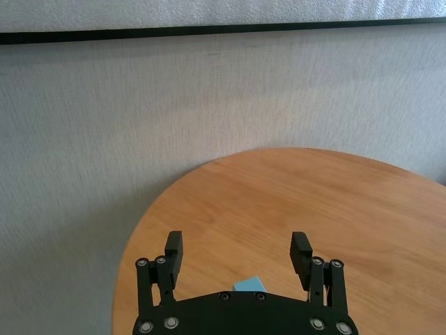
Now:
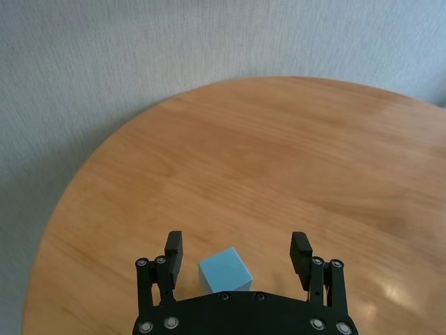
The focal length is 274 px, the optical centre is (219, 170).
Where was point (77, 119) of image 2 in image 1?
[142, 175]
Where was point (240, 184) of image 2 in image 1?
[263, 233]
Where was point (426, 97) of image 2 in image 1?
[443, 164]
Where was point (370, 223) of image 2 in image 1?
[363, 270]
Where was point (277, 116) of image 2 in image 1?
[294, 181]
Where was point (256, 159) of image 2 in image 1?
[276, 214]
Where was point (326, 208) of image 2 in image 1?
[329, 256]
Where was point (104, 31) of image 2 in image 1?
[171, 116]
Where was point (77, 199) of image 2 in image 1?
[143, 235]
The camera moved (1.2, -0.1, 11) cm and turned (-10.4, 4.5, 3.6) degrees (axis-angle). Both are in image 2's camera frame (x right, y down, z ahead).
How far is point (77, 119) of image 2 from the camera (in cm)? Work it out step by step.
In image 1: (142, 175)
Lens distortion: small
With the camera's turn undone = (142, 175) rotated by (10.4, -4.5, -3.6) degrees = (116, 130)
Disparity in x = 116 - 77 = 39 px
Pixels from centre = 116 - 219 = -103 px
Depth = (focal length × move right - pixels from centre × move ahead) / disparity = (274 × 1.2 - (-103) × 11) / 39 = (328.8 - (-1133)) / 39 = 1461.8 / 39 = 37.5 cm
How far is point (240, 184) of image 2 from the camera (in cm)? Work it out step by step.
In image 1: (263, 233)
Lens distortion: small
With the camera's turn undone = (263, 233) rotated by (10.4, -4.5, -3.6) degrees = (243, 180)
Disparity in y = 180 - 184 = -4 px, too small to triangulate
Depth by eye ≈ 30.4 cm
